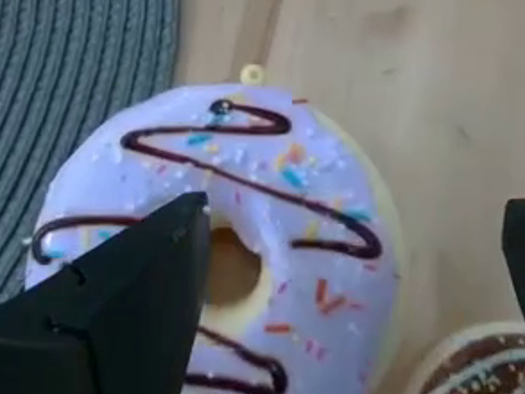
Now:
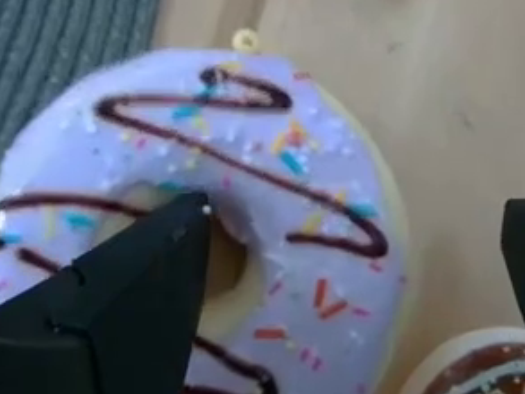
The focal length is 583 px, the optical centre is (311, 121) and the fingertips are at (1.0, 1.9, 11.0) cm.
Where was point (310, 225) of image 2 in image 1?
[310, 232]
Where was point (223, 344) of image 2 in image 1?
[238, 339]
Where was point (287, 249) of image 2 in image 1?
[291, 254]
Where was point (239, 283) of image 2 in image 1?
[255, 287]
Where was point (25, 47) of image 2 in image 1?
[66, 94]
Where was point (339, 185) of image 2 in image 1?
[335, 195]
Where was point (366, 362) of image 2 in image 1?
[365, 352]
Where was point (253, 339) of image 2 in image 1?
[264, 333]
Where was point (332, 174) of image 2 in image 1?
[328, 185]
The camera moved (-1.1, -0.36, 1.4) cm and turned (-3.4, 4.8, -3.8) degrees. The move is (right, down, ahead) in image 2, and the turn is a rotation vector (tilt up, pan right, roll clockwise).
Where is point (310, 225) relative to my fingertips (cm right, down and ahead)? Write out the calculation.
Same point in image 1: (310, 232)
Lens distortion: small
With the camera's turn undone = (310, 232) rotated by (3.4, -4.8, 3.8) degrees = (255, 195)
Disparity in x = 255 - 310 = -55 px
Pixels from centre = 255 - 311 = -56 px
Depth = (focal length × move right - pixels from centre × move ahead) / disparity = (583 × (-1.1) - (-56) × 1.4) / (-55) = (-641.3 - (-78.4)) / (-55) = -562.9 / (-55) = 10.2 cm
Right of the camera = (x - centre x) × depth / focal length = (310 - 311) × 10.2 / 583 = 0.0 cm
Down from the camera = (y - centre y) × depth / focal length = (225 - 121) × 10.2 / 583 = 1.8 cm
Offset = (right, down, depth) - fingertips = (0.0, 1.8, 10.2) - (1.0, 1.9, 11.0) = (-1.0, -0.1, -0.8) cm
Would closing now pinch that exact spot? yes
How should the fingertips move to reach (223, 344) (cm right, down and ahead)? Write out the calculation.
Same point in image 1: (238, 339)
Lens distortion: small
With the camera's turn undone = (238, 339) rotated by (3.4, -4.8, 3.8) degrees = (177, 296)
Disparity in y = 296 - 344 = -48 px
Pixels from centre = 296 - 121 = 175 px
Depth = (focal length × move down - pixels from centre × move ahead) / disparity = (583 × (-0.36) - 175 × 1.4) / (-48) = (-209.88 - 245) / (-48) = -454.88 / (-48) = 9.5 cm
Right of the camera = (x - centre x) × depth / focal length = (223 - 311) × 9.5 / 583 = -1.4 cm
Down from the camera = (y - centre y) × depth / focal length = (344 - 121) × 9.5 / 583 = 3.6 cm
Offset = (right, down, depth) - fingertips = (-1.4, 3.6, 9.5) - (1.0, 1.9, 11.0) = (-2.4, 1.7, -1.5) cm
Would closing now pinch that exact spot? maybe
